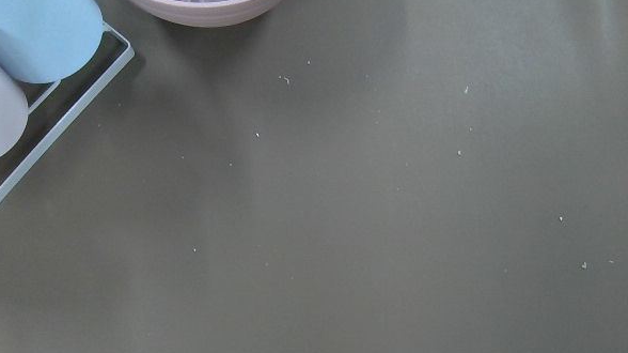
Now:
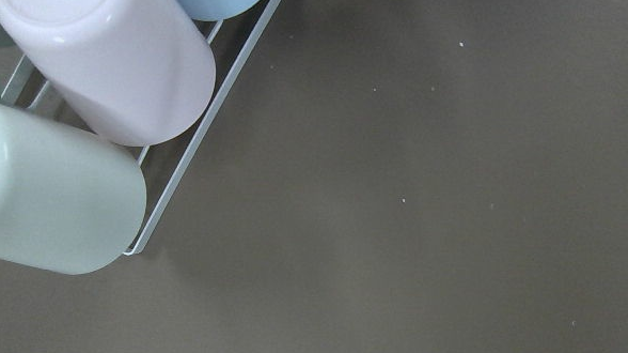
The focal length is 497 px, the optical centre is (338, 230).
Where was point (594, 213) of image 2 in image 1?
[346, 279]
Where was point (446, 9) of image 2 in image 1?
[250, 106]
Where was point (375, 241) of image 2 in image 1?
[164, 280]
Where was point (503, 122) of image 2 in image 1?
[283, 199]
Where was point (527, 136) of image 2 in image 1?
[301, 212]
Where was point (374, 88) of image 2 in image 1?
[182, 156]
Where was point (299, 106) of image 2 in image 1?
[116, 161]
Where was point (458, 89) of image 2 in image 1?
[251, 168]
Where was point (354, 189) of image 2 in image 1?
[152, 235]
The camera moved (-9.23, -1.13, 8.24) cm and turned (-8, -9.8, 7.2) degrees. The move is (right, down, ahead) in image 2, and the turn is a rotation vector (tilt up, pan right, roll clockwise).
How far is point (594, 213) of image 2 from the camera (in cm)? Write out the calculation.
In image 1: (346, 279)
Lens distortion: small
Without the rotation = (346, 279) rotated by (8, 9.8, -7.2) degrees = (434, 203)
Shift in x = 434 - 594 = -160 px
Pixels from centre = 434 - 338 = 96 px
Depth = (focal length * move right - pixels from centre * move ahead) / shift = (497 * (-9.23) - 96 * 8.24) / (-160) = (-4587.31 - 791.04) / (-160) = -5378.35 / (-160) = 33.6 cm
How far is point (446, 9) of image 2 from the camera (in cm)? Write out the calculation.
In image 1: (250, 106)
Lens distortion: small
Without the rotation = (250, 106) rotated by (8, 9.8, -7.2) degrees = (314, 39)
Shift in x = 314 - 446 = -132 px
Pixels from centre = 314 - 338 = -24 px
Depth = (focal length * move right - pixels from centre * move ahead) / shift = (497 * (-9.23) - (-24) * 8.24) / (-132) = (-4587.31 - (-197.76)) / (-132) = -4389.55 / (-132) = 33.3 cm
